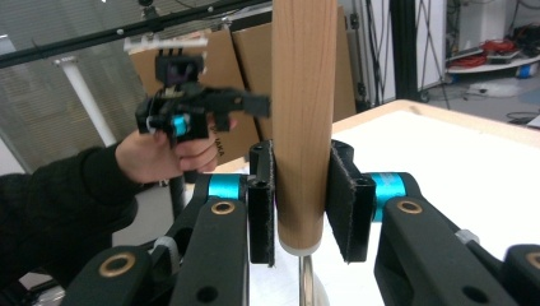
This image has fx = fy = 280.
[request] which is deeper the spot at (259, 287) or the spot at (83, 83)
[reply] spot at (83, 83)
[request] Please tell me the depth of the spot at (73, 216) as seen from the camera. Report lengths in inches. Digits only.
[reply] 14.2
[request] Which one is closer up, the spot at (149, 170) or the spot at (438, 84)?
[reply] spot at (149, 170)
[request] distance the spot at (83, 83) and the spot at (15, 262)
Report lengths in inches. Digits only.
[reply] 72.5
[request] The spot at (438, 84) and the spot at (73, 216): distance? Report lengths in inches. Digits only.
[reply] 114.6
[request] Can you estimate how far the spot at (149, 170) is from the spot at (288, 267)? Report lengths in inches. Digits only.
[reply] 8.2
